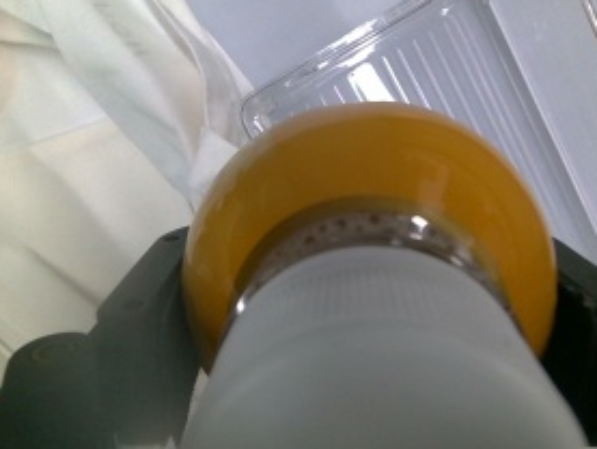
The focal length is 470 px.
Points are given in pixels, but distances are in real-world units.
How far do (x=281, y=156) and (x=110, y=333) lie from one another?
4.0 centimetres

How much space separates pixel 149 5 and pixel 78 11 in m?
0.031

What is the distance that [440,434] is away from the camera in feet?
0.159

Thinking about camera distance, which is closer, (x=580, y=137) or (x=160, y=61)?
(x=160, y=61)

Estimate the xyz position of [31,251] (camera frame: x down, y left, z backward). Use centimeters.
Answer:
(1.7, 16.9, -29.9)

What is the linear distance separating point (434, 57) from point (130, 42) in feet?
0.558

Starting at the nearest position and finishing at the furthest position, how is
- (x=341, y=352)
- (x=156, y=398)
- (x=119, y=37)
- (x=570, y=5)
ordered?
(x=341, y=352), (x=156, y=398), (x=119, y=37), (x=570, y=5)

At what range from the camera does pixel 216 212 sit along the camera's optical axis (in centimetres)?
8.4

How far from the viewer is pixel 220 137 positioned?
0.191 m

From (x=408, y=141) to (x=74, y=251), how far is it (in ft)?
0.927

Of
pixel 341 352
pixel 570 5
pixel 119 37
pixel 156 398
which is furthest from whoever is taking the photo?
pixel 570 5

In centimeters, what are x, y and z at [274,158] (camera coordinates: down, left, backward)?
(-1.1, 0.4, -8.2)

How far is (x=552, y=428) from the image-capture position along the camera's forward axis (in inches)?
1.92

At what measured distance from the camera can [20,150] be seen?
29.6 centimetres

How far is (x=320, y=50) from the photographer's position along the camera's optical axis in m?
0.279

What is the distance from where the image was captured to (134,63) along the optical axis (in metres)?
0.206

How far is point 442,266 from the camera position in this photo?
68mm

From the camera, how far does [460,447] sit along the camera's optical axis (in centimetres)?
4.8

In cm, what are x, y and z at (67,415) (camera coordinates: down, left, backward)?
(2.3, 2.8, -5.8)

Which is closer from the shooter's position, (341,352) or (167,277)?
(341,352)

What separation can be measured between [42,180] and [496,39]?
291 millimetres

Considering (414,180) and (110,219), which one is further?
(110,219)

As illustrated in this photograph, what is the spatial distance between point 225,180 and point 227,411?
0.044 metres
